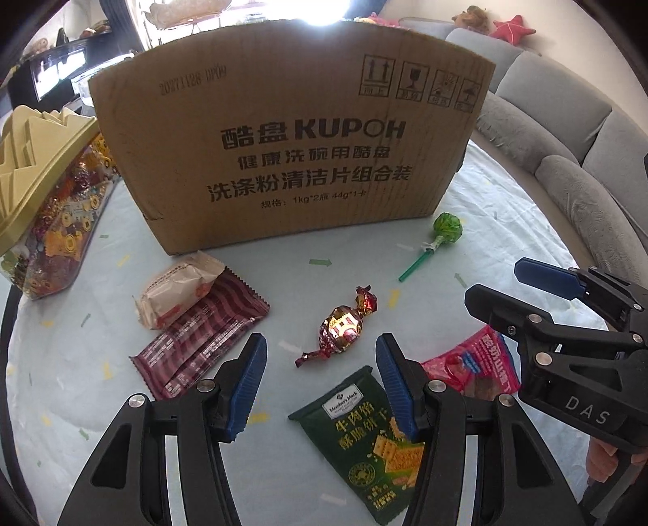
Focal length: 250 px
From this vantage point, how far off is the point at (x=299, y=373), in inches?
Approx. 5.3 inches

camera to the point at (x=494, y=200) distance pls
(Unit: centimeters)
Approx. 23.7 centimeters

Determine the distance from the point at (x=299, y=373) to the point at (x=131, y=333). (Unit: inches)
Approx. 4.9 inches

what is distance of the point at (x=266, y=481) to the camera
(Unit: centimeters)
Approx. 9.7 centimeters

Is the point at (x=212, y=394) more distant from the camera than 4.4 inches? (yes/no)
No

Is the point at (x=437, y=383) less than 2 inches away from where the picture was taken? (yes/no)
No

